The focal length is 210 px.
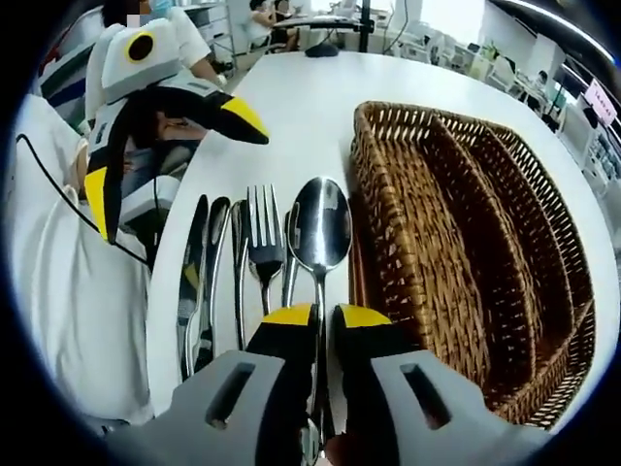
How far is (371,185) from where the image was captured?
5.30 inches

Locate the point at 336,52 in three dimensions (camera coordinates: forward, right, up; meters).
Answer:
(0.418, 0.040, 0.443)

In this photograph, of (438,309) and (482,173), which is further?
(482,173)

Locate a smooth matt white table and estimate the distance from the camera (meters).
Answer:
(291, 108), 0.254 meters

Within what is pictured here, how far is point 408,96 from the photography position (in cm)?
28.8

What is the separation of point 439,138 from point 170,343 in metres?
0.291

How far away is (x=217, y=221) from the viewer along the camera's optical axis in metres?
0.154

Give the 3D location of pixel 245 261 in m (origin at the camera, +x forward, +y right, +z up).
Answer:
(0.138, -0.054, -0.031)

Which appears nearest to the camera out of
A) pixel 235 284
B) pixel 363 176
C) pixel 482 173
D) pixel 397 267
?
pixel 397 267

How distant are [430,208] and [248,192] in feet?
0.515

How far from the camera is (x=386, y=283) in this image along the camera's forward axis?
4.36 inches

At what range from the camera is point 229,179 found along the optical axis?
18.2 cm

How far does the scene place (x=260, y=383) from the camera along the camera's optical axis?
0.140 feet

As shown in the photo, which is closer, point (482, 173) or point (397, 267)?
point (397, 267)

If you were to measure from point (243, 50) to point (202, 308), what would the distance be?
3.621m

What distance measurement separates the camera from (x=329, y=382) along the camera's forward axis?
0.094m

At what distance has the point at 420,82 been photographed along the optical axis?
13.55 inches

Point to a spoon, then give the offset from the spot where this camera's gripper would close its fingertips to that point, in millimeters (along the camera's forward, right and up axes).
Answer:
[320,232], offset (10, -12, 46)

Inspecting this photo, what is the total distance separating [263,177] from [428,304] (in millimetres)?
171

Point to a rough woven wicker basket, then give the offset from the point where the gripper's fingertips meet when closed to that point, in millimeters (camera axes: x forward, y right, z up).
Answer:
(466, 244), offset (8, 107, 34)
